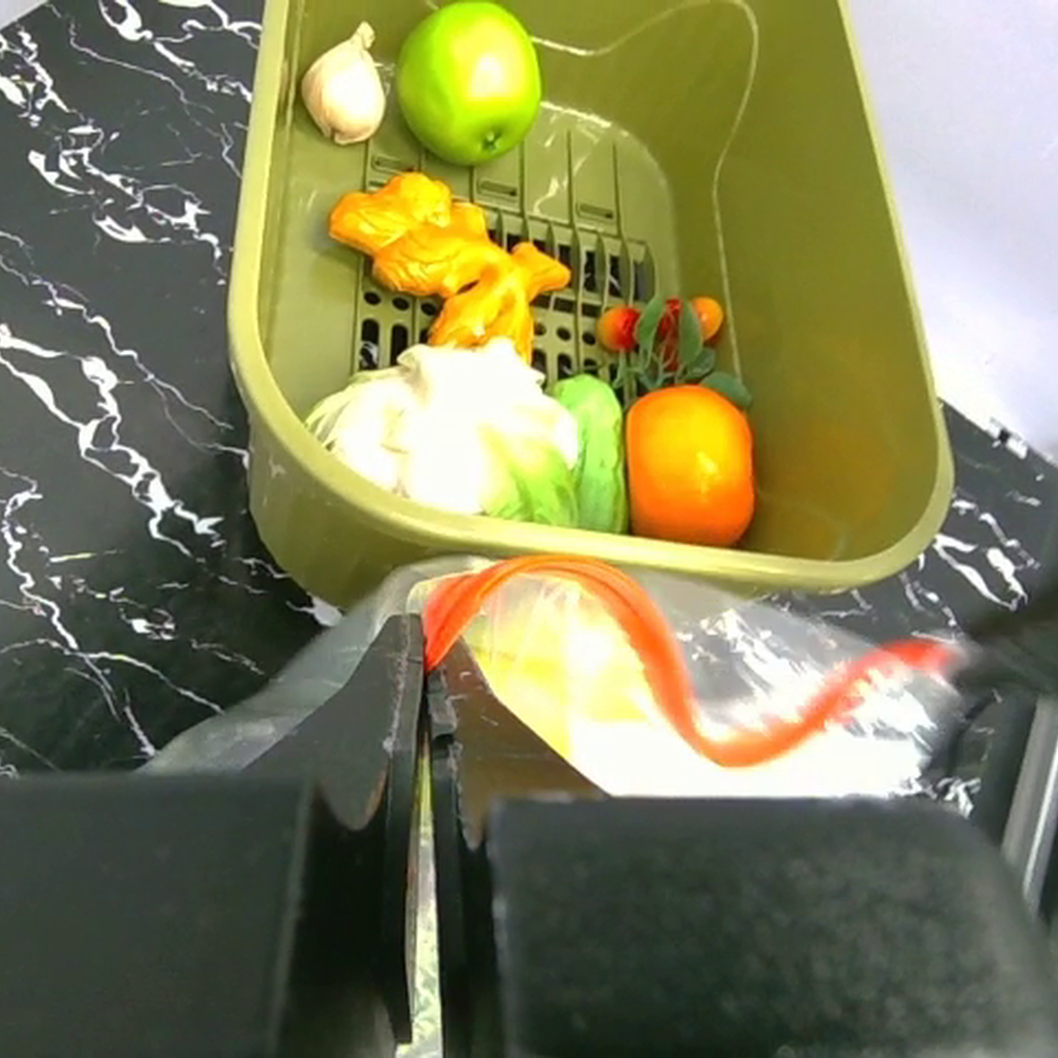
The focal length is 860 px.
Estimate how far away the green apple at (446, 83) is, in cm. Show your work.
Physical size ≈ 7.9 cm
Edges: (395, 83), (541, 83)
Size in pixels = 541 - 395 = 146 px
Distance = focal length × physical size / size in pixels = 860 × 7.9 / 146 = 46.5 cm
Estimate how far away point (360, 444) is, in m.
0.348
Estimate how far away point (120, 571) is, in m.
0.393
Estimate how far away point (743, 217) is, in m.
0.474
